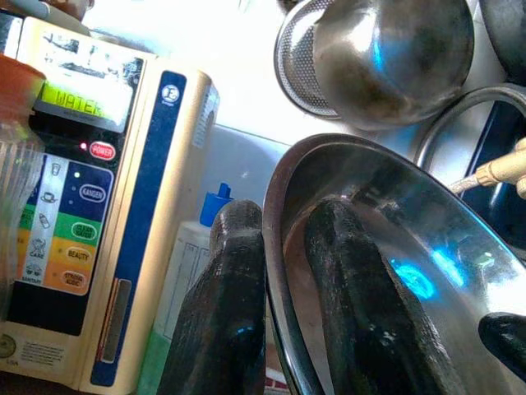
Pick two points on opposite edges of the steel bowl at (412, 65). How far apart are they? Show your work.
True size ≈ 17.6 cm
Endpoints: (314, 65), (470, 65)
Apparent size = 470 - 314 = 156 px
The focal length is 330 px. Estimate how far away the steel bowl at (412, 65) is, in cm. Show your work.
Distance = focal length * true size / apparent size = 330 * 17.6 / 156 = 37.2 cm
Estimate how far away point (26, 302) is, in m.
0.247
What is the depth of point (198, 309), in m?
0.063
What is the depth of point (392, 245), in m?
0.194
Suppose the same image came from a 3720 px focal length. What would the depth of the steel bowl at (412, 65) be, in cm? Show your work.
Distance = focal length * true size / apparent size = 3720 * 17.6 / 156 = 419.7 cm
